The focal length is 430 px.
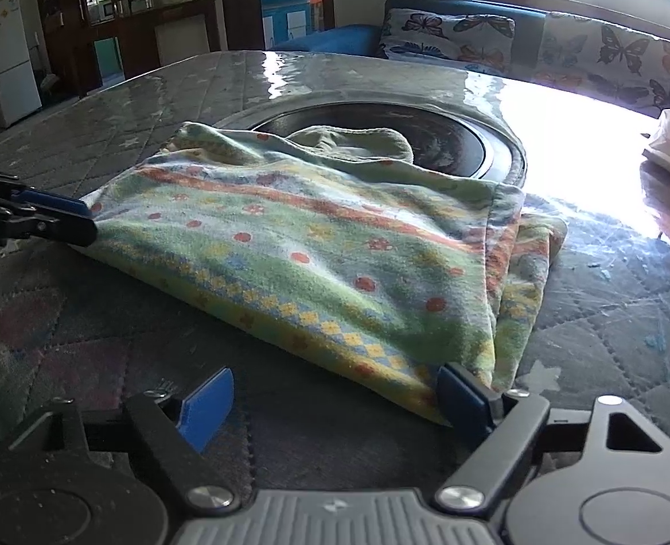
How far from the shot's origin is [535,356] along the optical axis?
17.4cm

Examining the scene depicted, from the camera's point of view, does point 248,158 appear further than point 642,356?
Yes

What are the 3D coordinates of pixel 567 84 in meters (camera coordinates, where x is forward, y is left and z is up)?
(1.442, -0.957, 0.769)

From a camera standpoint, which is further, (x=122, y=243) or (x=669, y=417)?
(x=122, y=243)

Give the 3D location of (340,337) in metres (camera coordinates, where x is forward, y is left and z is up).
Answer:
(0.174, -0.002, -0.027)

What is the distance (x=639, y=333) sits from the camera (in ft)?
0.58

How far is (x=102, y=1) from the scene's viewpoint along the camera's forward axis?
11.250ft

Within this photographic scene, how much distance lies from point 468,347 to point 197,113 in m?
0.43

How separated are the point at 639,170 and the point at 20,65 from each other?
16.124ft

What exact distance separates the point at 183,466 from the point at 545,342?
170 millimetres

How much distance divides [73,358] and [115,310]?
0.122ft

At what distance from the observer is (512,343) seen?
16.9cm

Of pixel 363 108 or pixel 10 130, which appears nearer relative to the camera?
pixel 363 108

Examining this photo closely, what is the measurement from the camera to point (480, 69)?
5.121 ft

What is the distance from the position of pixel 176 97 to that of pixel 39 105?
440.2 cm

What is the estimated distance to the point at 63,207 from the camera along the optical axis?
250 mm

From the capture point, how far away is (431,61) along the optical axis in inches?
63.12

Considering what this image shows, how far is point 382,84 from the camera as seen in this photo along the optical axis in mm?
516

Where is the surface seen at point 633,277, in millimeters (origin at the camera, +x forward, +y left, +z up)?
(210, -178, -3)

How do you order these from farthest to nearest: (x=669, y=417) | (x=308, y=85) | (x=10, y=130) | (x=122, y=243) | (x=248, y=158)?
(x=10, y=130) > (x=308, y=85) > (x=248, y=158) > (x=122, y=243) > (x=669, y=417)

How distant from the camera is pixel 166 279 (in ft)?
0.68

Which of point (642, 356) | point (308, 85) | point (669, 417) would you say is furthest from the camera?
point (308, 85)

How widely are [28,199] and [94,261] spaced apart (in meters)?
0.07
